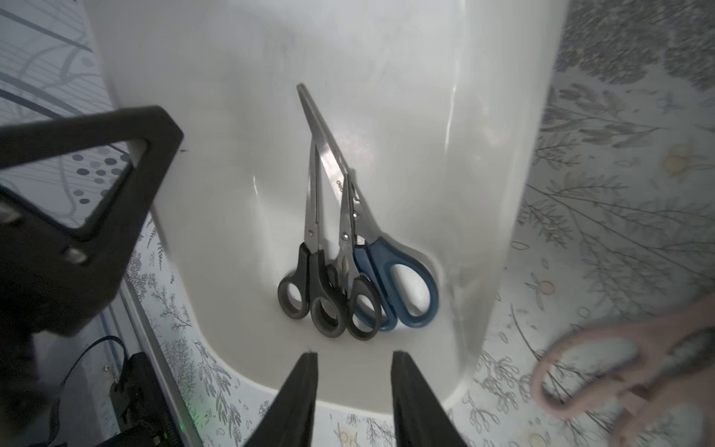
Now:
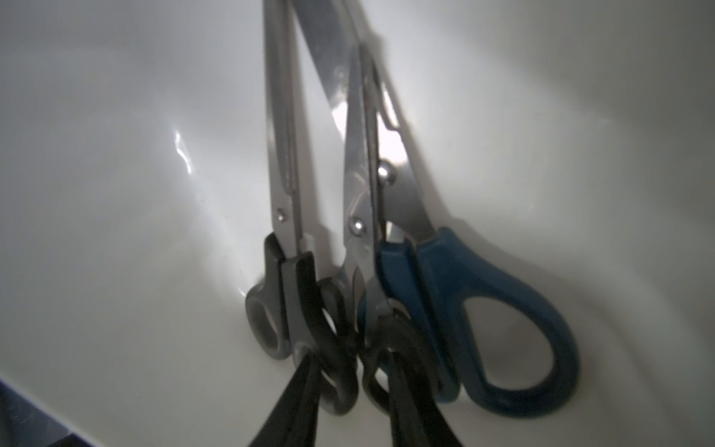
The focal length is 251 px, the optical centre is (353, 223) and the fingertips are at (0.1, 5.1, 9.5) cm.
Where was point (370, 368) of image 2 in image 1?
[350, 310]
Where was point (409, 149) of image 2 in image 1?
[363, 207]
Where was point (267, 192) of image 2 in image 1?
[303, 223]
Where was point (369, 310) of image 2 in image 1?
[349, 280]
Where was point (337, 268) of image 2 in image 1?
[333, 260]
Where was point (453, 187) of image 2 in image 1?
[381, 221]
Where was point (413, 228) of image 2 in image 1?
[367, 237]
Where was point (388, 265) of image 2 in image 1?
[357, 255]
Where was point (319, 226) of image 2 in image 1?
[324, 239]
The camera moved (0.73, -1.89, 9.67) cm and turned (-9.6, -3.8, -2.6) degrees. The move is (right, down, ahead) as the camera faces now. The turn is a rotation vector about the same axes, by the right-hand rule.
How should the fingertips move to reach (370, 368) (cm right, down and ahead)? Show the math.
Same point in image 1: (350, 310)
Lens distortion: small
Corrected for the turn = (350, 310) rotated by (9.6, 3.8, 2.6) degrees = (364, 265)
Disparity in y = 265 - 368 = -103 px
Pixels from centre = 265 - 223 = 42 px
Depth = (focal length * move down - pixels from centre * move ahead) / disparity = (251 * (-1.89) - 42 * 9.67) / (-103) = (-474.39 - 406.14) / (-103) = -880.53 / (-103) = 8.5 cm
Right of the camera ≈ 0.6 cm
Down from the camera ≈ 4.6 cm
From the fingertips = (right, down, depth) - fingertips = (0.6, 4.6, 8.5) - (0.1, 5.1, 9.5) = (0.5, -0.5, -1.0) cm
Between the fingers? yes
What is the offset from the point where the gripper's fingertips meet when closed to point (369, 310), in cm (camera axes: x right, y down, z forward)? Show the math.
Same point in image 1: (349, 280)
Lens distortion: small
Corrected for the turn = (349, 280) rotated by (9.6, 3.8, 2.6) degrees = (364, 237)
Disparity in y = 237 - 310 = -73 px
Pixels from centre = 237 - 223 = 14 px
Depth = (focal length * move down - pixels from centre * move ahead) / disparity = (251 * (-1.89) - 14 * 9.67) / (-73) = (-474.39 - 135.38) / (-73) = -609.77 / (-73) = 8.4 cm
Right of the camera ≈ 0.5 cm
Down from the camera ≈ 2.7 cm
From the fingertips = (right, down, depth) - fingertips = (0.5, 2.7, 8.4) - (0.1, 5.1, 9.5) = (0.4, -2.4, -1.1) cm
Between the fingers? no
